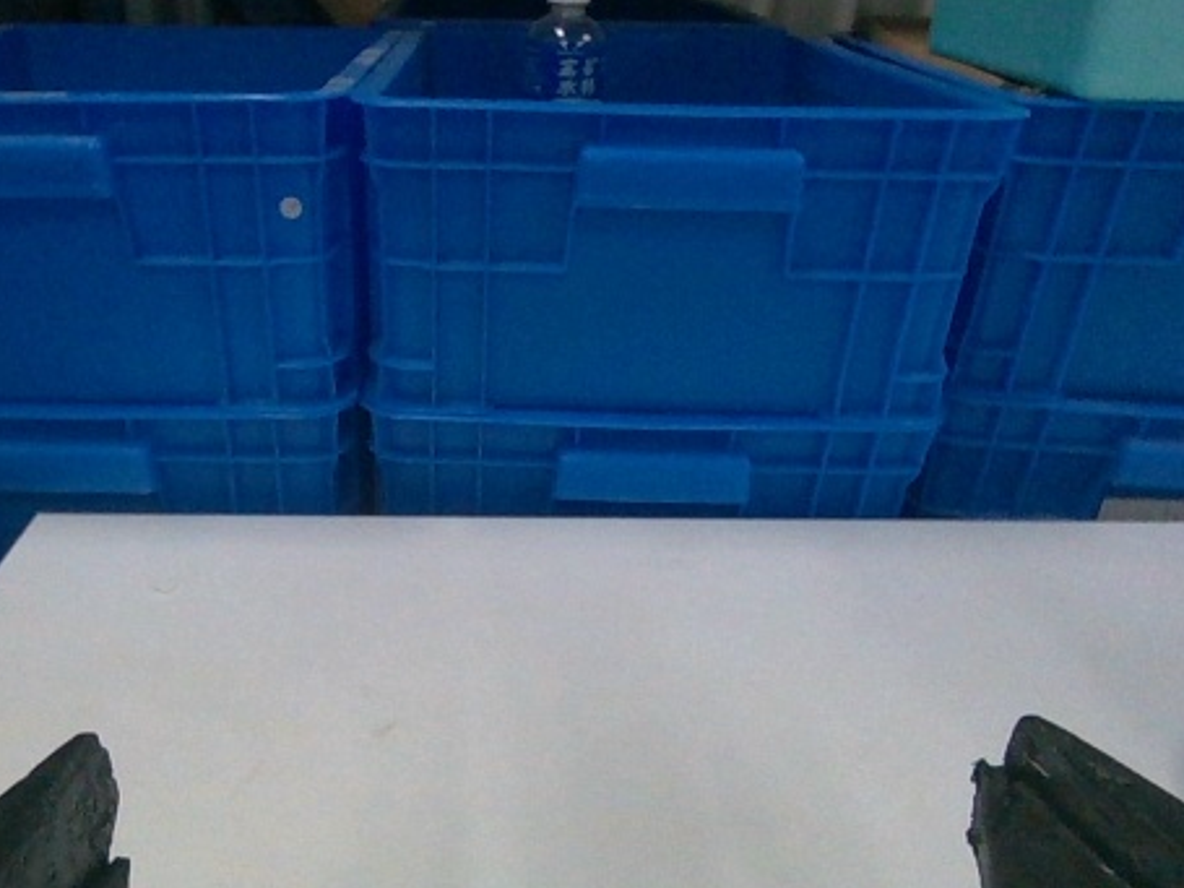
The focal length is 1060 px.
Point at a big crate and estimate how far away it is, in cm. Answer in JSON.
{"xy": [722, 238], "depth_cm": 51.3}
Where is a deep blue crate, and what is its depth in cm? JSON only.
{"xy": [105, 214], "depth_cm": 50.1}
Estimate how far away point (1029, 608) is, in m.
0.507
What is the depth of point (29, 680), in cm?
45.3
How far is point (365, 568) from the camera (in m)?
0.529
